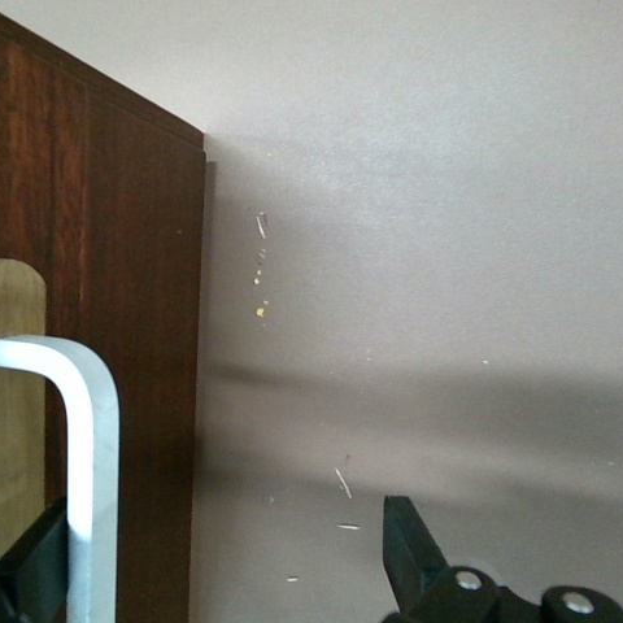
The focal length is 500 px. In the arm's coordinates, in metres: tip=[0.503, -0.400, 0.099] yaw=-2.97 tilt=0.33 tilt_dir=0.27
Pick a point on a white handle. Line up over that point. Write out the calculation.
White handle: at (74, 369)
Spot straight below the gripper: (315, 409)
Gap right in the image ≈ -0.028 m
Gap up in the image ≈ 0.053 m
Image right, in the arm's axes = (cos(yaw), sin(yaw)) = (cos(-2.97), sin(-2.97)) = (-0.985, -0.171)
Image up, in the arm's axes = (-sin(yaw), cos(yaw)) = (0.171, -0.985)
Move = gap right × image right + gap up × image up = -0.028 × (-0.985, -0.171) + 0.053 × (0.171, -0.985) = (0.037, -0.047) m
New position = tip + move = (0.503, -0.400) + (0.037, -0.047) = (0.540, -0.447) m
Length of the move = √(0.037² + (-0.047)²) = 0.060 m
Lined up to begin with (within 0.02 m)? 0.060 ≥ 0.02, so no
